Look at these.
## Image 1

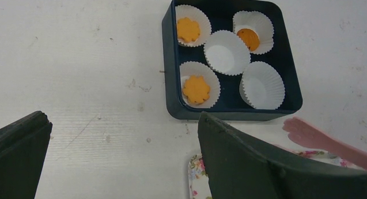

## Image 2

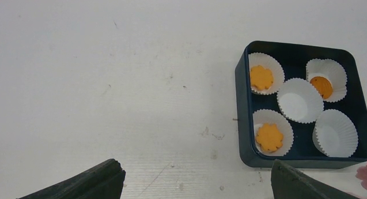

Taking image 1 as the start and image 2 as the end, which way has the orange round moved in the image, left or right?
right
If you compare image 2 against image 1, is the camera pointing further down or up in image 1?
down
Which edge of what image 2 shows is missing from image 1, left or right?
left
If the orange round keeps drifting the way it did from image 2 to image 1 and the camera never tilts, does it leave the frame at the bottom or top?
top
